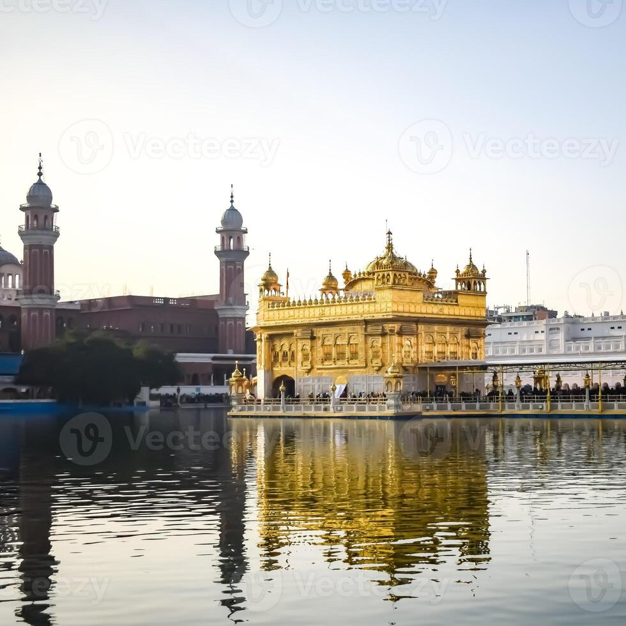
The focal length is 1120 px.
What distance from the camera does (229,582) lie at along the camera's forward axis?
13.0 meters

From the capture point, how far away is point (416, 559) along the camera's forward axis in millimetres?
13984

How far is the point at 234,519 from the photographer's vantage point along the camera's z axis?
17750 mm

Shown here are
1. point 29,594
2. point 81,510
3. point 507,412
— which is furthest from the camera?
point 507,412

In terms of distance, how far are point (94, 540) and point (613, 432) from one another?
2810cm

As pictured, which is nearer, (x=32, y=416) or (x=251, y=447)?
(x=251, y=447)

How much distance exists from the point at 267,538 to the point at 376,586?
3407 mm

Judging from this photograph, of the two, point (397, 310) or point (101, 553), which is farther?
point (397, 310)

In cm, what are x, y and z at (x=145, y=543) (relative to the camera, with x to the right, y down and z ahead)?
(-234, 322, 1562)

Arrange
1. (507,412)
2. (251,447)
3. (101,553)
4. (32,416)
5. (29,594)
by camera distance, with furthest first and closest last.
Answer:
1. (32,416)
2. (507,412)
3. (251,447)
4. (101,553)
5. (29,594)

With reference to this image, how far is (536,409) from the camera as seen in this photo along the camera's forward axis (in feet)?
183

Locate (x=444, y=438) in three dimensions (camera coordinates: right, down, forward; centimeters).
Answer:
(448, 429, 3828)

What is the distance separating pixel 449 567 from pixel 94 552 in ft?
15.7

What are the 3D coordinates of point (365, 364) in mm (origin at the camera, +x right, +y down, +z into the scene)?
(3139, 3063, 66750)

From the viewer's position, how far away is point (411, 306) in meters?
66.4

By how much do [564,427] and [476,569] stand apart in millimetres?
33303

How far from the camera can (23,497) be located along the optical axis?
21.3 m

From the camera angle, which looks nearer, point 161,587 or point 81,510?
point 161,587

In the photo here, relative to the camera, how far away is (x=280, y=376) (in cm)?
7288

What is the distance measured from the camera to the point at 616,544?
48.5 feet

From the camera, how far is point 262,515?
18.2 m

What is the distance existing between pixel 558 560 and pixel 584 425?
3331 centimetres

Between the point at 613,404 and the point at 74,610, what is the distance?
45127 millimetres
